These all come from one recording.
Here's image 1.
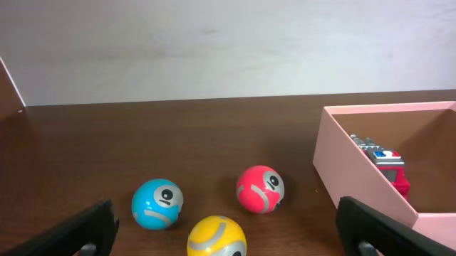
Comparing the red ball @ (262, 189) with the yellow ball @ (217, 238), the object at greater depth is the red ball.
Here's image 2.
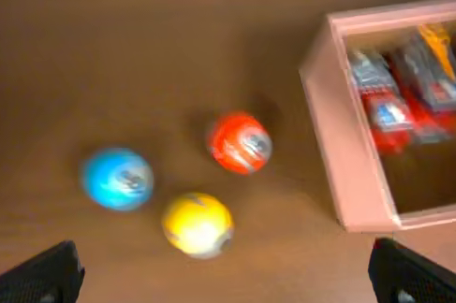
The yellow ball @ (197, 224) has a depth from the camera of 0.272 metres.
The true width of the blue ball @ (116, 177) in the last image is 0.066 metres.
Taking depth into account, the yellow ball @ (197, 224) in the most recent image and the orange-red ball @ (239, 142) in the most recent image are 0.087 metres apart.
